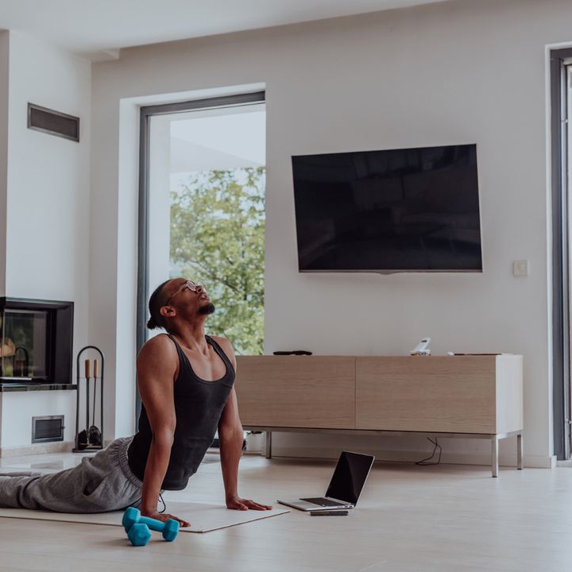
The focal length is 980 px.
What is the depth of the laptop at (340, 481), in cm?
380.5
